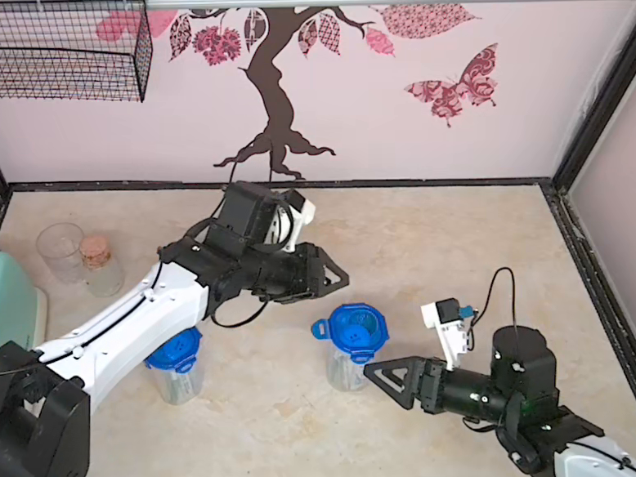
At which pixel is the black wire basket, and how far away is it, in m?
(107, 51), 0.821 m
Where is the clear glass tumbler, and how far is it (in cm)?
(60, 244), 109.3 cm
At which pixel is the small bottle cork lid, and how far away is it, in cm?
(105, 278), 105.1 cm
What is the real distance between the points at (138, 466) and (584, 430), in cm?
59.3
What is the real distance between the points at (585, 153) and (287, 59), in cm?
63.7
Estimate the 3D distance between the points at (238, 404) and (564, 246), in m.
0.697
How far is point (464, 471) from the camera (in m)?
0.865
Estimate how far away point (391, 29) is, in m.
1.033
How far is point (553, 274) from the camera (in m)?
1.098
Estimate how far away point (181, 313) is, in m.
0.593
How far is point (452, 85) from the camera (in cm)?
112.9
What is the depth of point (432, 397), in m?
0.724
